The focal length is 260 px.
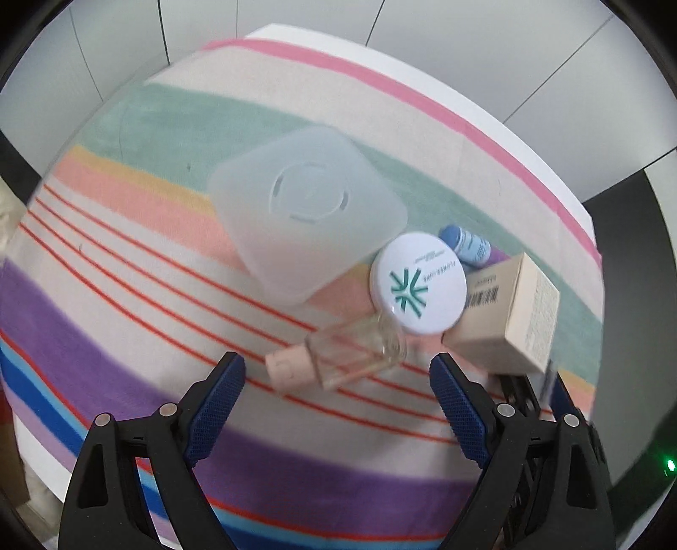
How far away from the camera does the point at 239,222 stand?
126 millimetres

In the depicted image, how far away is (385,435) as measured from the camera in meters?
0.119

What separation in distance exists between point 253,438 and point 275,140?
0.168 m

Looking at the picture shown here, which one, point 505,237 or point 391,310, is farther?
point 505,237

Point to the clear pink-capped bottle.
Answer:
(339,357)

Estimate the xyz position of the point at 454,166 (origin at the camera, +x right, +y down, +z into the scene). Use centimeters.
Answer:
(9.2, -9.3, 17.2)

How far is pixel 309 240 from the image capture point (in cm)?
13.2

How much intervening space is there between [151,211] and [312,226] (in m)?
0.094

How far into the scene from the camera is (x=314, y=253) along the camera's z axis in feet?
0.430

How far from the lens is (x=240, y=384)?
104mm

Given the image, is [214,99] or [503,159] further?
[503,159]

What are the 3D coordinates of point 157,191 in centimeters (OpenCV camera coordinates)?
(-10.4, -5.6, 11.8)

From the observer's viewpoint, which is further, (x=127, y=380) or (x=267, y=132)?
(x=267, y=132)

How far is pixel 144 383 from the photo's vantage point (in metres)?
0.097

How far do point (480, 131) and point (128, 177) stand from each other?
0.303 meters

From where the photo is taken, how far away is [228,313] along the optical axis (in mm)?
115

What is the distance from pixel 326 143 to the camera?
0.488ft

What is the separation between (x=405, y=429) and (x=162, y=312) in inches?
5.52
